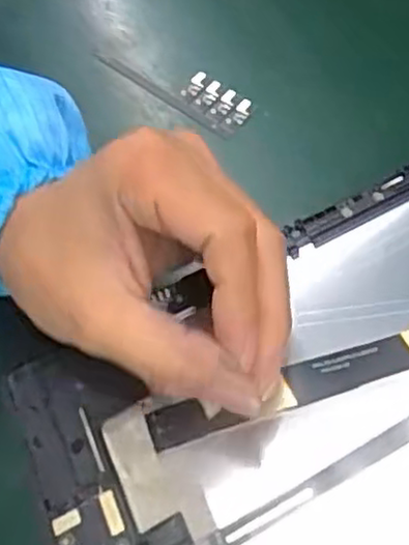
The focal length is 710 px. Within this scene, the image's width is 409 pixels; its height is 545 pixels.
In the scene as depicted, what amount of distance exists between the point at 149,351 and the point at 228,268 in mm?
35

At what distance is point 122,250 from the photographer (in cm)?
23.0

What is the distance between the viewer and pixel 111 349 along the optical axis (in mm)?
229

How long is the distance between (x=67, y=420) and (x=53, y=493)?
0.077 ft

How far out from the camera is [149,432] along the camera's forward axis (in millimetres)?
266

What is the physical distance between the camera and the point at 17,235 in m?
0.244

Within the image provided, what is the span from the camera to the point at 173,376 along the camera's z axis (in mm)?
222

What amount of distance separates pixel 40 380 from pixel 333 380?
10.7 cm

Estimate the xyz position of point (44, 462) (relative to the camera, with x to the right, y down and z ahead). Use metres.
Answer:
(-0.054, 0.063, 0.267)

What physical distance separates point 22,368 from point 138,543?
0.075 metres

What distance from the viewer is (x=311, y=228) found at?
287mm

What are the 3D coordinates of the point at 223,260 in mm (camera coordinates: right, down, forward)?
(6, -4, 209)

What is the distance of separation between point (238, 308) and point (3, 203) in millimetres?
95

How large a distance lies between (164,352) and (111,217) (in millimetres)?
44

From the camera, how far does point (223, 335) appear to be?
21.4cm

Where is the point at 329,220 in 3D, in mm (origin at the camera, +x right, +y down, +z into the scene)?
(51, -22, 287)

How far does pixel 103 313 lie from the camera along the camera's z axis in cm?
22.5

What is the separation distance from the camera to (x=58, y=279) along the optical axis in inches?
9.02
